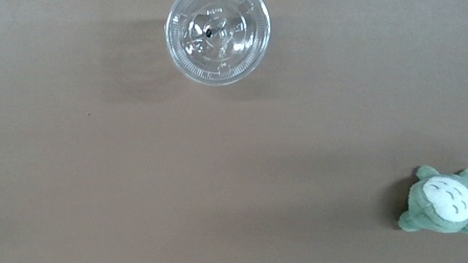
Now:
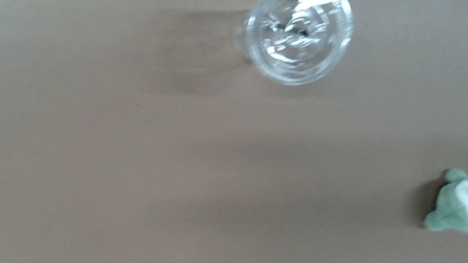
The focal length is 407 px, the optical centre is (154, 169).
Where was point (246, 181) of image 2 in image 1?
[205, 186]
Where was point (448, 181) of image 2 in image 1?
[418, 179]
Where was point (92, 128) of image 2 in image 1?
[48, 139]
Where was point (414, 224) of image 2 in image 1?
[388, 226]
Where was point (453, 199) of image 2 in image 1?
[421, 197]
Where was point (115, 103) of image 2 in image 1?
[68, 114]
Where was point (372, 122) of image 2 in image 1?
[331, 120]
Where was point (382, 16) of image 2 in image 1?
[330, 12]
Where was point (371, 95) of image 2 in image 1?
[327, 93]
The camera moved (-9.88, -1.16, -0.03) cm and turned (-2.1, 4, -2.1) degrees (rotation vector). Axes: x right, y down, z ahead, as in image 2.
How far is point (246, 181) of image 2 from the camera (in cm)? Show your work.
In image 1: (205, 186)
Lens distortion: small
Without the rotation = (205, 186) rotated by (2.1, -4, 2.1) degrees = (176, 172)
Shift in x = 176 - 246 = -70 px
Pixels from centre = 176 - 154 = 22 px
Depth = (focal length * move right - pixels from centre * move ahead) / shift = (407 * (-9.88) - 22 * (-0.03)) / (-70) = (-4021.16 - (-0.66)) / (-70) = -4020.5 / (-70) = 57.4 cm
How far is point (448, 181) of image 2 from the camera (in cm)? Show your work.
In image 1: (418, 179)
Lens distortion: small
Without the rotation = (418, 179) rotated by (2.1, -4, 2.1) degrees = (379, 173)
Shift in x = 379 - 448 = -69 px
Pixels from centre = 379 - 154 = 225 px
Depth = (focal length * move right - pixels from centre * move ahead) / shift = (407 * (-9.88) - 225 * (-0.03)) / (-69) = (-4021.16 - (-6.75)) / (-69) = -4014.41 / (-69) = 58.2 cm
